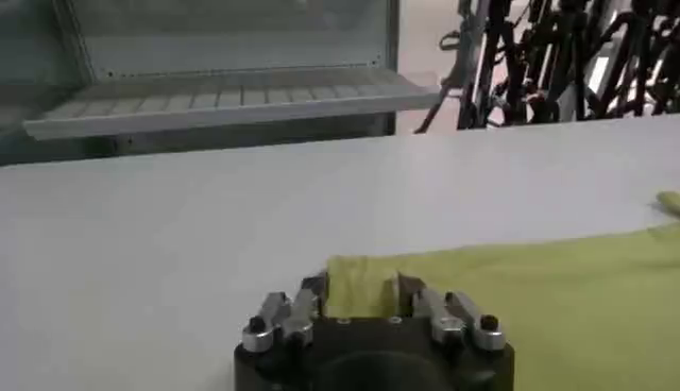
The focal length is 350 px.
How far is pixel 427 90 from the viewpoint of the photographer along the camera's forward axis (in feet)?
2.96

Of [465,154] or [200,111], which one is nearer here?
[465,154]

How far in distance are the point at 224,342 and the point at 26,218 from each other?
23.5 centimetres

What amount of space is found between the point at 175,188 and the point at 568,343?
0.33 m

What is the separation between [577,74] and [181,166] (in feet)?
4.37

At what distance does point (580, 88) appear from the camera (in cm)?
120.4

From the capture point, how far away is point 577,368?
0.18 metres

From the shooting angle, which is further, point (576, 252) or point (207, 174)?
point (207, 174)

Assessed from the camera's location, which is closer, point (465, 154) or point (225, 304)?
point (225, 304)

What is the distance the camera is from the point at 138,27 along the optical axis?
959mm

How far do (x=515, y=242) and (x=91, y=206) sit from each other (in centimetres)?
35.8

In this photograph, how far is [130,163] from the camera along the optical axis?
388 mm

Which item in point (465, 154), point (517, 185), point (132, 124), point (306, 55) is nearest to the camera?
point (517, 185)

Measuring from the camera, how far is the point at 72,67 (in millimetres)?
932

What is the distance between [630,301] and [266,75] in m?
1.00

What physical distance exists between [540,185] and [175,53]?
1.03m

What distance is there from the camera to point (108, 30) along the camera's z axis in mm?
946

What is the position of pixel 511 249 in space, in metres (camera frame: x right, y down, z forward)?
(0.126, 0.036, 0.258)

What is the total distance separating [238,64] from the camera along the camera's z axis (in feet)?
3.48

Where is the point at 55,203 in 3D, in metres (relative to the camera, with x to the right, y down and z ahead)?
(-0.258, 0.003, 0.315)

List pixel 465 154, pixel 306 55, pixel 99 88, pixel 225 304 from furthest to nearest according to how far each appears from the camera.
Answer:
pixel 306 55 → pixel 99 88 → pixel 465 154 → pixel 225 304

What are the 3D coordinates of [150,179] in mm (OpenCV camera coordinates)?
(-194, -21, 355)

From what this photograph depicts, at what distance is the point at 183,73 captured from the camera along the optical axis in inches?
40.62
